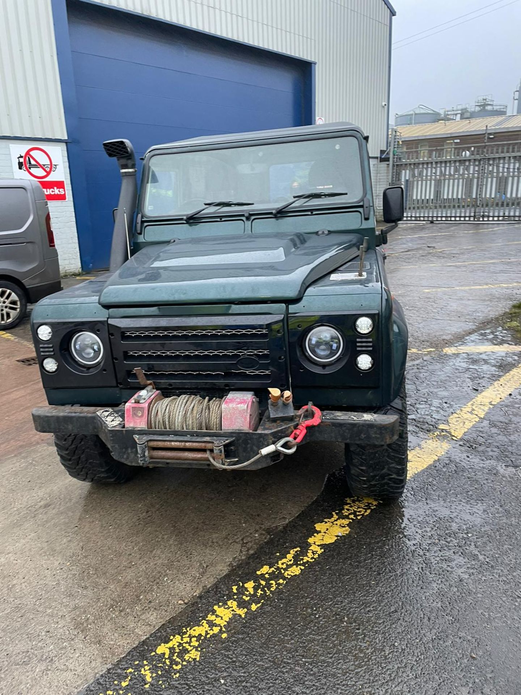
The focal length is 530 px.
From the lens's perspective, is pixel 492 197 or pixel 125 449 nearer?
pixel 125 449

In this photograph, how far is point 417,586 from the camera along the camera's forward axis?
7.87ft

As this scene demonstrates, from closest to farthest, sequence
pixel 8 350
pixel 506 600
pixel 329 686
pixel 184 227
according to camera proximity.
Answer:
1. pixel 329 686
2. pixel 506 600
3. pixel 184 227
4. pixel 8 350

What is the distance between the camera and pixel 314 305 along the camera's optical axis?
2465 mm

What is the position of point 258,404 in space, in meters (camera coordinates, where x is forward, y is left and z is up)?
(2.56, 0.01, -0.27)

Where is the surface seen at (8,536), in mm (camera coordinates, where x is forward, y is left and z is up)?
(2916, 1376, -1034)

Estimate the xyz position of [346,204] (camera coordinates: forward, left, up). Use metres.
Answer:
(3.63, -0.59, 0.97)

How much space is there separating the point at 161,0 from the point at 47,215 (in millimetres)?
6789

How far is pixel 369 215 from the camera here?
3.61 m

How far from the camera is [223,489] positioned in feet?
10.7

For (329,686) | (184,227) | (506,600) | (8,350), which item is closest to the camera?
(329,686)

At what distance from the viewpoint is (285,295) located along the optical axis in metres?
2.47

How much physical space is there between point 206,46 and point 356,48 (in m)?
7.35

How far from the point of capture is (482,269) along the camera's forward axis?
33.2 ft

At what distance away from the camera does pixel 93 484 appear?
341 centimetres

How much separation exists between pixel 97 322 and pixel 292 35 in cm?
1492

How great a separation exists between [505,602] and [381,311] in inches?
53.2

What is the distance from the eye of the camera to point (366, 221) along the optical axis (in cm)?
361

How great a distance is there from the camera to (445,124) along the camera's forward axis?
3488cm

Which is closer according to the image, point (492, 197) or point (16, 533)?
point (16, 533)

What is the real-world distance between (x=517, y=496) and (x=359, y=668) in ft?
5.12

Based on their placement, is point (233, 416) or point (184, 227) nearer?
point (233, 416)

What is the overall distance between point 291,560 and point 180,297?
4.55 feet
